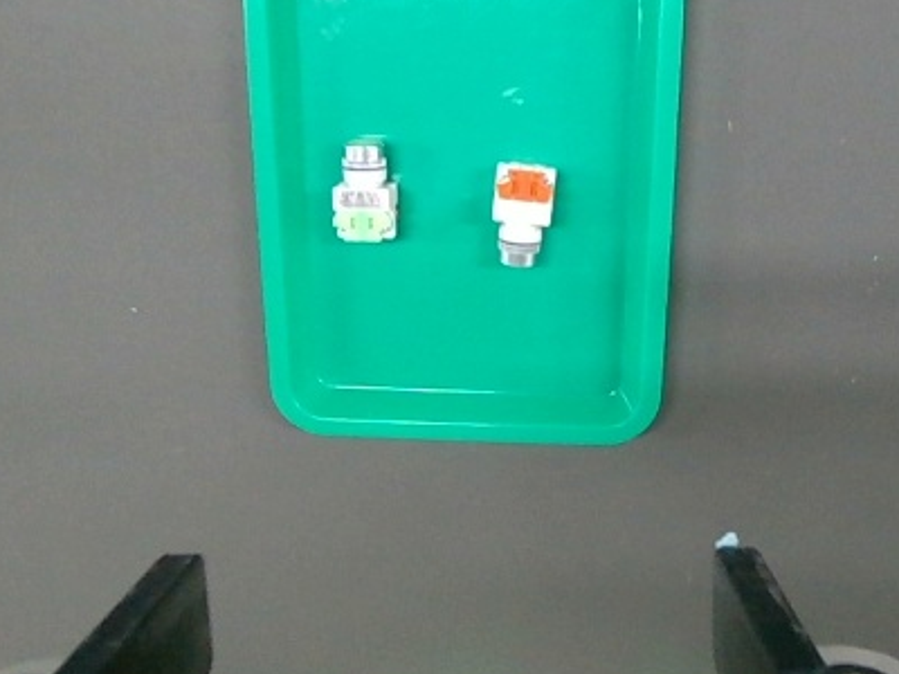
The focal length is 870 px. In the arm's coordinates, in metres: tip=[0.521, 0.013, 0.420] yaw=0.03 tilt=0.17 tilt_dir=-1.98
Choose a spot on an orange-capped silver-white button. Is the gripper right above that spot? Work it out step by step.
Orange-capped silver-white button: pixel (522, 210)
Spot straight below the gripper: (548, 226)
Error right in the image ~ -0.016 m
Error up in the image ~ 0.010 m
Image right, in the arm's axes = (cos(yaw), sin(yaw)) = (cos(0.03), sin(0.03)) = (1.000, 0.030)
Image up, in the arm's axes = (-sin(yaw), cos(yaw)) = (-0.030, 1.000)
Move = error right * image right + error up * image up = -0.016 * (1.000, 0.030) + 0.010 * (-0.030, 1.000) = (-0.016, 0.010) m
New position = tip + move = (0.521, 0.013) + (-0.016, 0.010) = (0.505, 0.023) m
Length of the move = sqrt((-0.016)**2 + 0.010**2) = 0.019 m
Lined up (within 0.02 m)? 0.019 < 0.02, so yes
